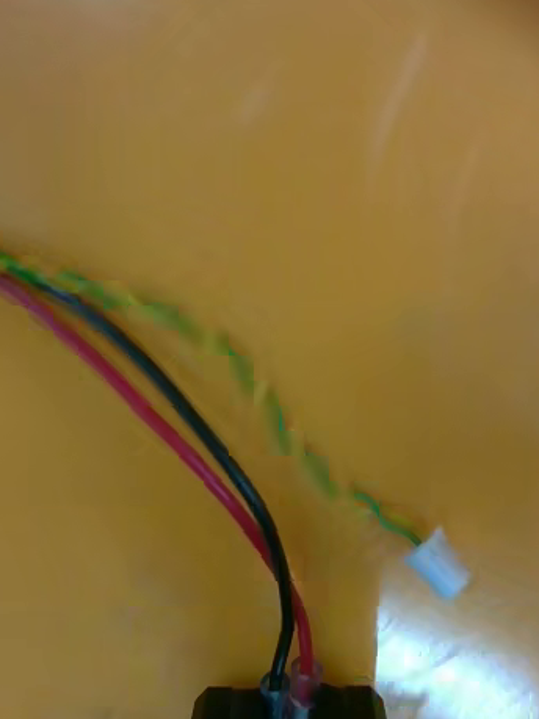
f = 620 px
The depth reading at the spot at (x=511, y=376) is 8.3 centimetres.
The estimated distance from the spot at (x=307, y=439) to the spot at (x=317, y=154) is 3.8 centimetres.
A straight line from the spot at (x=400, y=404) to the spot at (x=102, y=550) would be 5.2 centimetres long.
